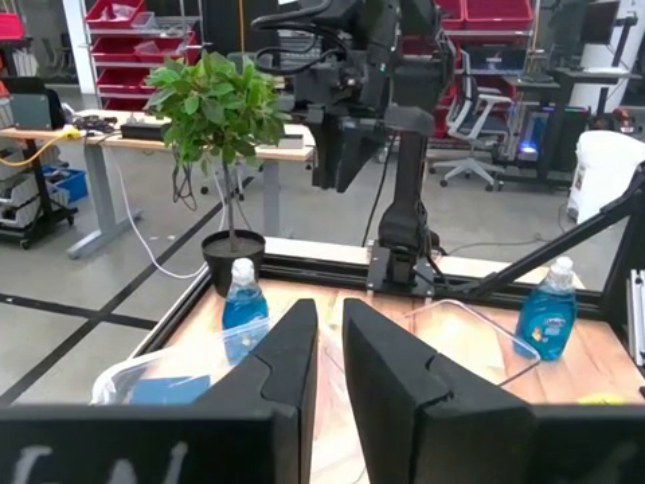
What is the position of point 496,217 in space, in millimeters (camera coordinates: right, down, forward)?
(1309, -187, 3381)

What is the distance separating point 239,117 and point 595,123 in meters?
3.910

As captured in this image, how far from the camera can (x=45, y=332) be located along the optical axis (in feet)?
6.510

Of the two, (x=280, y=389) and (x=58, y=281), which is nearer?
(x=280, y=389)

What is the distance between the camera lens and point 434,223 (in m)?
3.240

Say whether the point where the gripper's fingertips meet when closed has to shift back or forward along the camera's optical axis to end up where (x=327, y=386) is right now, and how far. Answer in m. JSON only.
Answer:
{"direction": "forward", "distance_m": 0.511}

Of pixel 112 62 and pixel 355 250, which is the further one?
pixel 112 62

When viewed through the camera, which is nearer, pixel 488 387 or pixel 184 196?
pixel 488 387

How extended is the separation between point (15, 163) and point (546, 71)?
4.031 m

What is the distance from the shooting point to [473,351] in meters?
0.701

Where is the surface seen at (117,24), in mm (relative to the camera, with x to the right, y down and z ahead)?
(-2201, -2331, 4516)

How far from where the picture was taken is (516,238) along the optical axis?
3.052m

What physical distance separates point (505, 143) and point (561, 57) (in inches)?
31.32

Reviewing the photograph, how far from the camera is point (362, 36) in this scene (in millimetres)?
443

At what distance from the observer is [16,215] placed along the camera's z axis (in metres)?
2.636

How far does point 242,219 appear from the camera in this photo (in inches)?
124.52

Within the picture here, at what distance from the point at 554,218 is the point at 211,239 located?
10.582ft

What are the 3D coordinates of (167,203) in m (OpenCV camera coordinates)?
(-1.274, -0.313, 3.487)

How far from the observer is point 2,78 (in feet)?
7.536

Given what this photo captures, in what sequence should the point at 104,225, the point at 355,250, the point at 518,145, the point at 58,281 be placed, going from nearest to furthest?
the point at 355,250 → the point at 58,281 → the point at 104,225 → the point at 518,145

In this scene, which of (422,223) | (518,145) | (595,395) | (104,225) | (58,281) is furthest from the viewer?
(518,145)

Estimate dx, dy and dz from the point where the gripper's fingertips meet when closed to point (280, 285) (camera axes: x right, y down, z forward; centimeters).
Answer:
(-8.7, 6.6, 74.1)

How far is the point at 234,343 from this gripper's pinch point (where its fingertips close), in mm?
402

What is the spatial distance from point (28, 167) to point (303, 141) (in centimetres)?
185.2

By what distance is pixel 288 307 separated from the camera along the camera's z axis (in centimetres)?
79.2

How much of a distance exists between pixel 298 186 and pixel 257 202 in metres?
0.544

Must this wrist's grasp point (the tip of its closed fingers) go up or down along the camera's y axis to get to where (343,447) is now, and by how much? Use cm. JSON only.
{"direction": "down", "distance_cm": 23.1}
